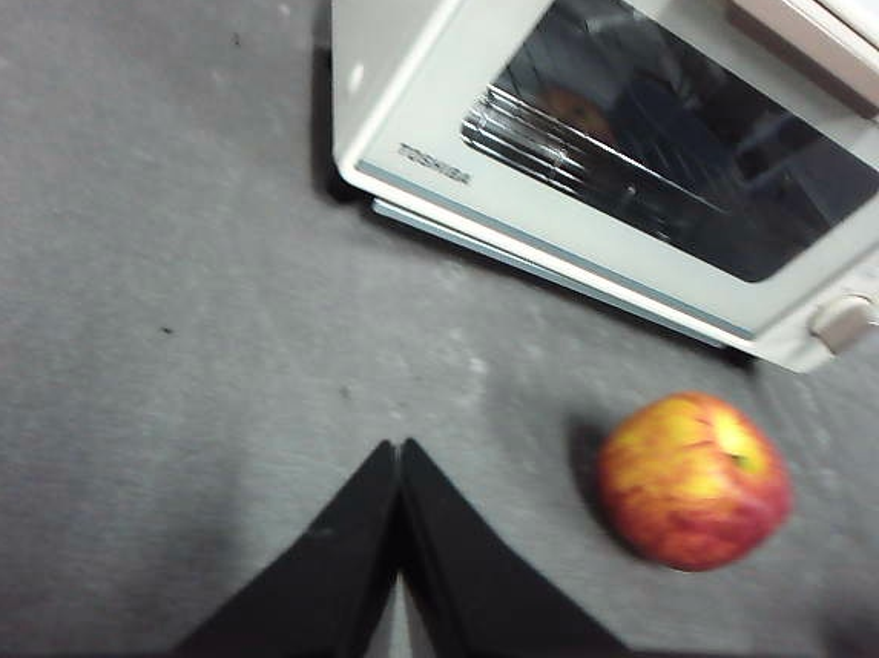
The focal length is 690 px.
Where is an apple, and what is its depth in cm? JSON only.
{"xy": [694, 482], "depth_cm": 28.3}
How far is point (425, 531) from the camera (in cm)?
9.9
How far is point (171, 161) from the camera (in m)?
0.33
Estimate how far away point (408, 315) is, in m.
0.35
